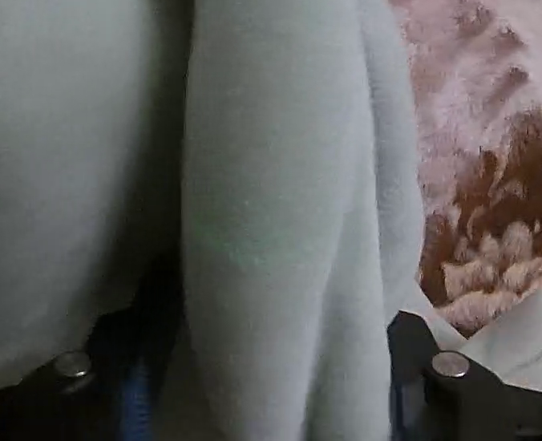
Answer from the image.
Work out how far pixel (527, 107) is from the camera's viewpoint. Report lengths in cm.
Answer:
16.9
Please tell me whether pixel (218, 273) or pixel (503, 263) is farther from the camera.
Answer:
pixel (503, 263)
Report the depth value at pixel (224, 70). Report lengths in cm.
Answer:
8.3
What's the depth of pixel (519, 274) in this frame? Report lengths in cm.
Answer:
20.4
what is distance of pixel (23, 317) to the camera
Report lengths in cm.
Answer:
10.2
